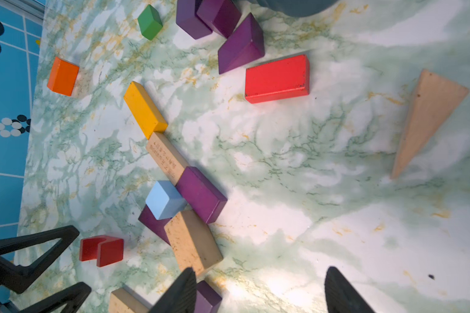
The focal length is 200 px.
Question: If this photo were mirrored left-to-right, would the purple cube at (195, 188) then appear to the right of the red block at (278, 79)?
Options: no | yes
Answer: yes

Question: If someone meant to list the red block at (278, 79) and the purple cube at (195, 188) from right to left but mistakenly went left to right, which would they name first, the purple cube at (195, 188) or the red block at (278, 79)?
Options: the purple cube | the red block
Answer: the purple cube

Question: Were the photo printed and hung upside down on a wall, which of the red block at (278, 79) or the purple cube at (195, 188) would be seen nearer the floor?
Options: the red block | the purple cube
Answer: the red block

